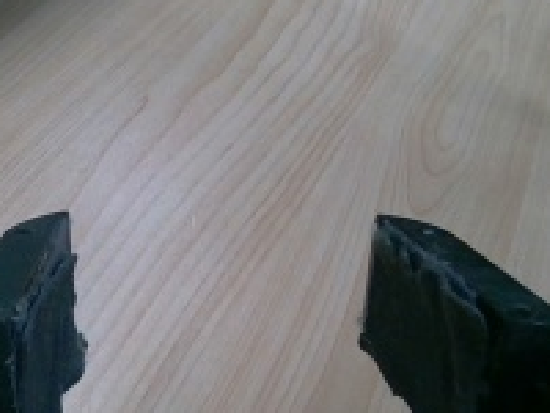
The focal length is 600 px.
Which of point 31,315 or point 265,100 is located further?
point 265,100

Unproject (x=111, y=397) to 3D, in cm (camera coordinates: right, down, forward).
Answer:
(-5.2, 6.1, 18.2)

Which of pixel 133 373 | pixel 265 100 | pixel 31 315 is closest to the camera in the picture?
pixel 31 315

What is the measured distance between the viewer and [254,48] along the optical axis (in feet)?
1.03

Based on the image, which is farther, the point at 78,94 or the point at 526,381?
the point at 78,94

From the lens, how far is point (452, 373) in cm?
8.5

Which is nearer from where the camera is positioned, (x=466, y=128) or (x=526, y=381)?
(x=526, y=381)

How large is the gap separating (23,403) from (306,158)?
0.22m

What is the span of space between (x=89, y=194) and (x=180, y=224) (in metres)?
0.04

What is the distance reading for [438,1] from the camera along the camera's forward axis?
0.41m

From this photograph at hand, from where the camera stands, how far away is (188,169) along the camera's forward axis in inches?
9.84

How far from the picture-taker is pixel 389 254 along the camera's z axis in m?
0.10

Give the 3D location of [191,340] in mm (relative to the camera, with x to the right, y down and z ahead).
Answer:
(-30, 47, 205)

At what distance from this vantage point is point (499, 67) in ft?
1.27

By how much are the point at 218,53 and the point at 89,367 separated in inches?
6.91

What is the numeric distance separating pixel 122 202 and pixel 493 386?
17.4 cm

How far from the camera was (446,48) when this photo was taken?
38.0 centimetres

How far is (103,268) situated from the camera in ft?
0.68

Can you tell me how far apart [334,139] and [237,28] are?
0.08 m

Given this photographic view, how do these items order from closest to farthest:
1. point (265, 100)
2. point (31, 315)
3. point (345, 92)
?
point (31, 315) < point (265, 100) < point (345, 92)

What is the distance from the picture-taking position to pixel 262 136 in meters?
0.28

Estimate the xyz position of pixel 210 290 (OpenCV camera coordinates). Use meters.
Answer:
(-0.025, 0.031, 0.220)

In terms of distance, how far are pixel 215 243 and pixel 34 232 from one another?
0.472 feet
